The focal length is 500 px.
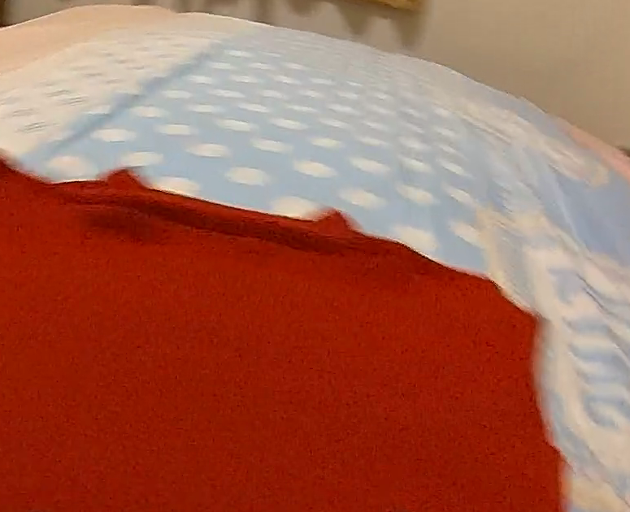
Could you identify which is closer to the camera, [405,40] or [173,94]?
[173,94]

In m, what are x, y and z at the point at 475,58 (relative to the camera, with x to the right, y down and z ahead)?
(0.662, -0.819, 1.844)

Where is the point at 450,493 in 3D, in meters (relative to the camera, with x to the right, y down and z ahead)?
(0.054, 0.084, 0.168)

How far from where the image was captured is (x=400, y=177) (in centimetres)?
43.4

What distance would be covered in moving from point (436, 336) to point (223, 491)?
141 mm

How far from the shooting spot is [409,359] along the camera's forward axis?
23.1cm

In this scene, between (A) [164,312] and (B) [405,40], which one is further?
(B) [405,40]

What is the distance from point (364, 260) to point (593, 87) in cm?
202.3

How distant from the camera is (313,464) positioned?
0.557 ft

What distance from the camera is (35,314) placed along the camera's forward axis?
0.202m

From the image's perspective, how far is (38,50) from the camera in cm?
65.2

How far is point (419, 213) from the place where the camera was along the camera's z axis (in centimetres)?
38.1

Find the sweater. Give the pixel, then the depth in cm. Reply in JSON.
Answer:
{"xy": [175, 397], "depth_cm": 18.1}

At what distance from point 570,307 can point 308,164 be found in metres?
0.231

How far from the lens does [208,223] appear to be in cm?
29.4

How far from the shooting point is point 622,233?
20.94 inches

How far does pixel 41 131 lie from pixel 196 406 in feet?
1.087

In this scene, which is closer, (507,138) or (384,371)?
(384,371)
